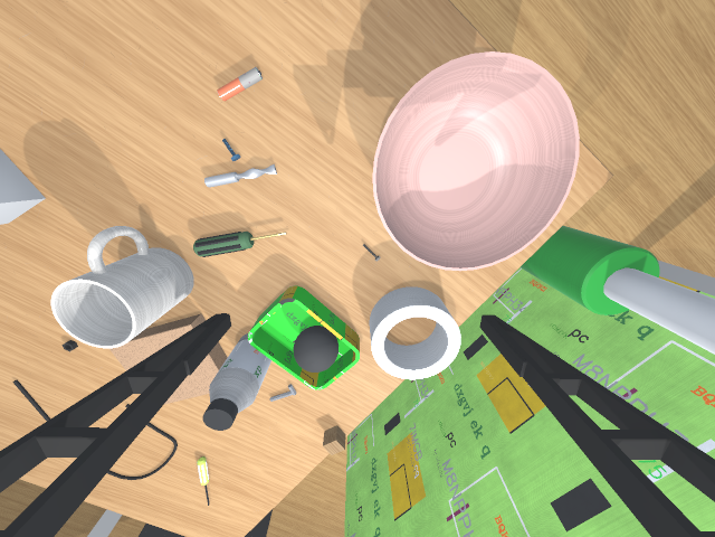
Q: Tell me whether the tray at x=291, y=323 is left or right of the end effector.
A: left
Q: Quick one: depth of the tray? Measure in centimeters.
A: 35.4 centimeters
Q: how far from the roll of tape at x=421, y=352 are the gripper tips right now
Measure in centimeters.
A: 28.9 centimeters
